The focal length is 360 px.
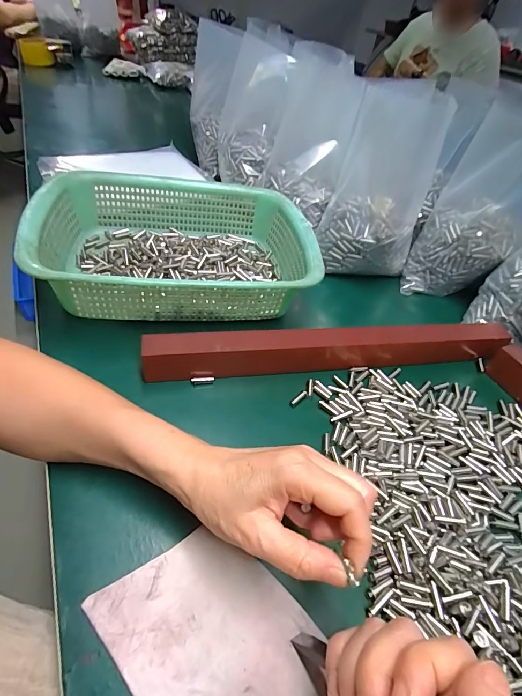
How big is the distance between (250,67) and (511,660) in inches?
29.33

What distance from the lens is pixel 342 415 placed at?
0.328 metres

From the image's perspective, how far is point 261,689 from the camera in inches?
7.61

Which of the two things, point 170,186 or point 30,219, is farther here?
point 170,186

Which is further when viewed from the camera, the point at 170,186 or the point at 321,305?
the point at 321,305

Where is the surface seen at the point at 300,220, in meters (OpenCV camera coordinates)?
(0.050, -0.159, 0.442)

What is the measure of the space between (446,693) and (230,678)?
0.384ft

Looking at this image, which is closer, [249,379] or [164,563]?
[164,563]

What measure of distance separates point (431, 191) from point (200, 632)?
1.881ft

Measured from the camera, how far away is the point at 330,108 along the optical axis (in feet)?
1.547

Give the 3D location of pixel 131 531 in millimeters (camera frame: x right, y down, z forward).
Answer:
(-88, 124, 241)

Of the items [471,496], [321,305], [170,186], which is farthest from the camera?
[321,305]

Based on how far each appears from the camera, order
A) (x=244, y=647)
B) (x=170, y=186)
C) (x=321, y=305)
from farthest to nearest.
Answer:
(x=321, y=305) → (x=170, y=186) → (x=244, y=647)

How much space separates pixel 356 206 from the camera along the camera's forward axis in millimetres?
474

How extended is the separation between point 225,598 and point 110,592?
0.069 meters

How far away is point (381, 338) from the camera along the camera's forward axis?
36.5 centimetres

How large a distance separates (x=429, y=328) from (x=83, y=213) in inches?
17.15

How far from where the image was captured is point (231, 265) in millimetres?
429

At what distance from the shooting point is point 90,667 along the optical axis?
19.2cm

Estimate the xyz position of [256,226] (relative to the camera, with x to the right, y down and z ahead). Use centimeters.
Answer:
(-0.6, -17.5, 51.4)

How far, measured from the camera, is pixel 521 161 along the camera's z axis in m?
0.389

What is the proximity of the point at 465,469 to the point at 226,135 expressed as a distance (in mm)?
581

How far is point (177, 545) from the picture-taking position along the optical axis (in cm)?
23.7
